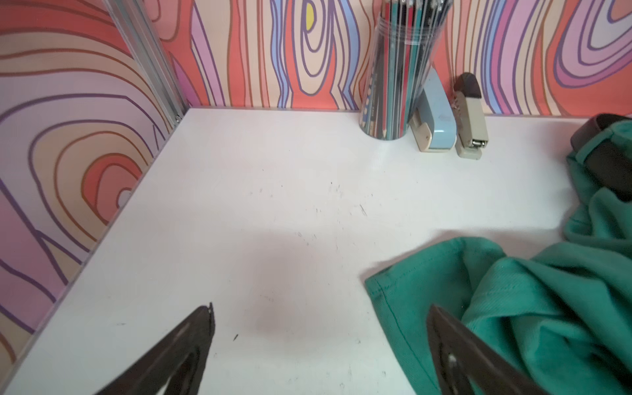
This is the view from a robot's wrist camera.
Q: Find the gripper-frame vertical offset from the pointing axis to the beige stapler at pixel x=472, y=139. Round it.
A: Up by 1 centimetre.
Q: What side-to-side motion aligns the claw with the beige stapler at pixel x=472, y=139? Round it.
A: Right by 23 centimetres.
Q: Does the TCP fall short of the beige stapler at pixel x=472, y=139 after 10 centimetres along its heading? (Y/N)
A: Y.
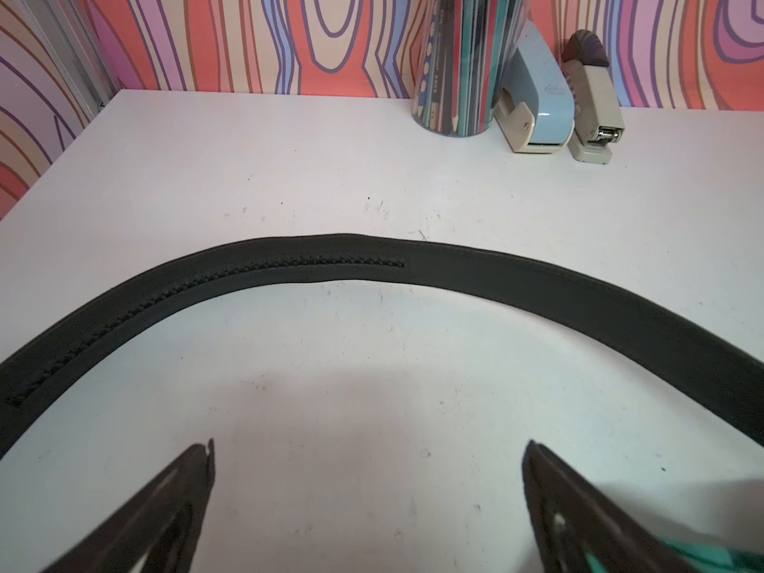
Q: Find the gripper-frame vertical offset from the pointing axis to the blue stapler at pixel x=535, y=108. Round it.
A: Up by 9 centimetres.
Q: What side-to-side motion aligns the claw with the beige stapler at pixel x=599, y=118? Round it.
A: Right by 21 centimetres.
Q: Does the TCP fall short of the blue stapler at pixel x=535, y=108 after 50 centimetres along its heading? (Y/N)
A: N.
